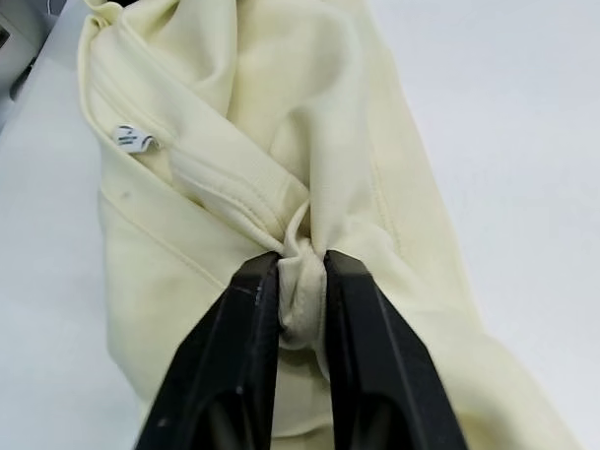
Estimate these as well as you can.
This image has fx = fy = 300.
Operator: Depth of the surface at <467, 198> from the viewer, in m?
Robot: 0.114 m.
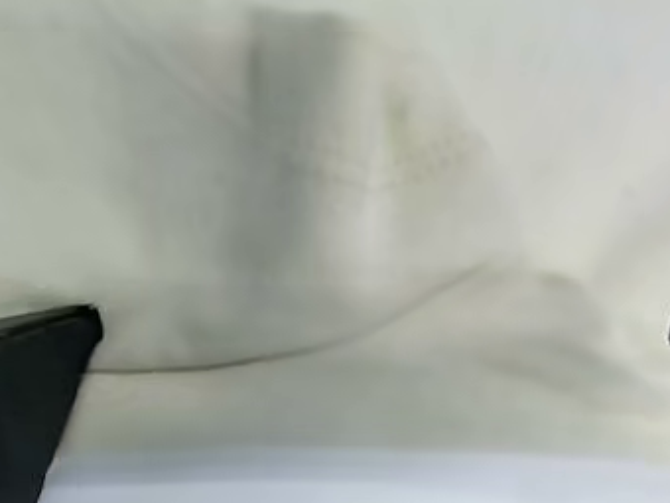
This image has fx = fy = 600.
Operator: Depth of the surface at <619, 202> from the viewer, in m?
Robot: 0.124 m.
